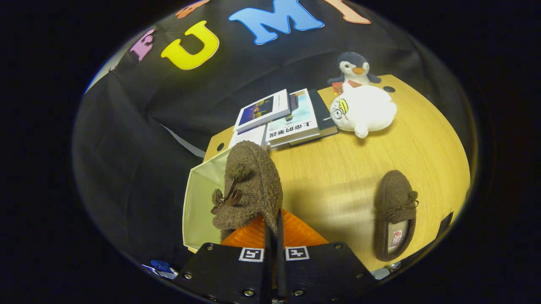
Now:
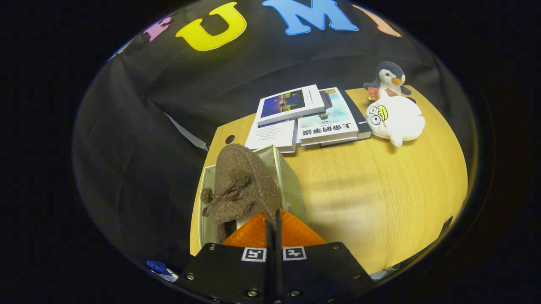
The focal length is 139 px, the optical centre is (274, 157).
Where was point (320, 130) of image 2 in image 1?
[284, 131]
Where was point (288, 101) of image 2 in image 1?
[261, 108]
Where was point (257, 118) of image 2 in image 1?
[236, 126]
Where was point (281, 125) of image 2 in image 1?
[254, 130]
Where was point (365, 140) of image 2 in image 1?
[333, 135]
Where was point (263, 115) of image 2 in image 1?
[240, 123]
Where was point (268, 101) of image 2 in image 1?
[246, 110]
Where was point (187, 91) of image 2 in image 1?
[180, 106]
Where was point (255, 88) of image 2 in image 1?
[240, 99]
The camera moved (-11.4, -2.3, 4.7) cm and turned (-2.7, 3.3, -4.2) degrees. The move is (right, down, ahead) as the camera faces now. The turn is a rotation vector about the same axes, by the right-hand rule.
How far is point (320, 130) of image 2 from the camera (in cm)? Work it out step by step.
In image 1: (284, 131)
Lens distortion: too large to triangulate
Estimated depth ≈ 36.0 cm
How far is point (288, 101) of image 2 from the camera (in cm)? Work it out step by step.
In image 1: (261, 108)
Lens distortion: too large to triangulate
Estimated depth ≈ 45.1 cm
